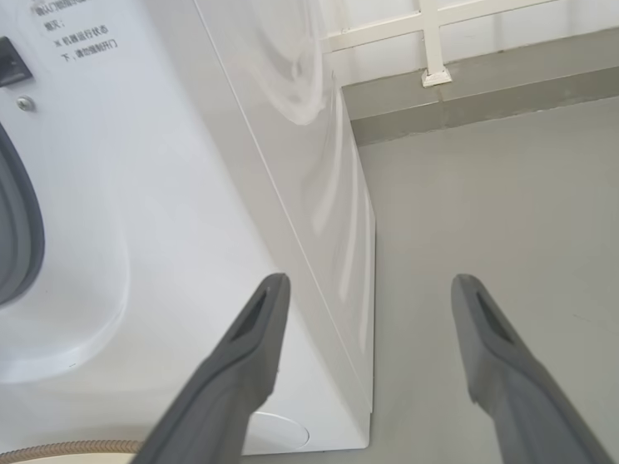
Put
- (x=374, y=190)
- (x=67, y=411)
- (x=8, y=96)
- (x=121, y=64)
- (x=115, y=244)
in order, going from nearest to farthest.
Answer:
1. (x=121, y=64)
2. (x=8, y=96)
3. (x=115, y=244)
4. (x=67, y=411)
5. (x=374, y=190)

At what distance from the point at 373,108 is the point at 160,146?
2.418 feet

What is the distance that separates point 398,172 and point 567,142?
324 mm

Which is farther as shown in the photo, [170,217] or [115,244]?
[115,244]

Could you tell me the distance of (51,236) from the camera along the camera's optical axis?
0.927 ft

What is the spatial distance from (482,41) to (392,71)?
0.731ft

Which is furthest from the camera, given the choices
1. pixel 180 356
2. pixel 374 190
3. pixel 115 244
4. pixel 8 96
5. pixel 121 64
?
pixel 374 190

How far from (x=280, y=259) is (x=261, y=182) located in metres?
0.049

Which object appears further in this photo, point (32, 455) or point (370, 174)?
point (370, 174)

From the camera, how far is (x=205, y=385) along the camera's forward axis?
72 millimetres

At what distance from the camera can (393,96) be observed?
88.3 centimetres

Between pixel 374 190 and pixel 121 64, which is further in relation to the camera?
pixel 374 190

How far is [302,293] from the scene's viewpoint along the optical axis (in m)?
0.286

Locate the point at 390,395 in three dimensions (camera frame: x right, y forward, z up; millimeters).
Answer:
(91, 457, -184)

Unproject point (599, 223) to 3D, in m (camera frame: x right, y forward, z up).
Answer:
(0.420, 0.545, 0.012)

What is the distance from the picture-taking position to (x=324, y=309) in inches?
12.95

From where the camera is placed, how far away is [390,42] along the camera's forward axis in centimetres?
87.5

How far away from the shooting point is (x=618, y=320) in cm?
42.8

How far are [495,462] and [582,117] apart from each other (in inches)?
27.46

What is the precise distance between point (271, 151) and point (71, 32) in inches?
4.91

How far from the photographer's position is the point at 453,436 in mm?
401

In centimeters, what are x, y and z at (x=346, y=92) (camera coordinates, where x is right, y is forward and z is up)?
(8.7, 94.8, 32.9)

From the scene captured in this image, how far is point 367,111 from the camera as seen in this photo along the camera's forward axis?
86.9cm
